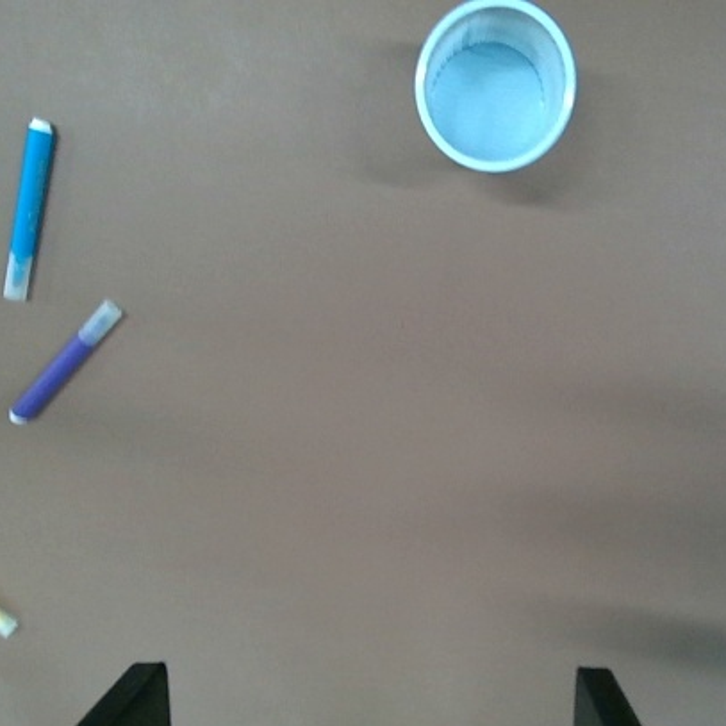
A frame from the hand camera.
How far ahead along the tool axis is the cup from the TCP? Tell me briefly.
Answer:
Around 33.6 centimeters forward.
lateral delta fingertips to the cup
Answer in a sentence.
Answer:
I'd say 6.1 centimeters to the right.
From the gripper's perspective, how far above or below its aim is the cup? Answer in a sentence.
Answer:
You need 25.9 centimeters up.
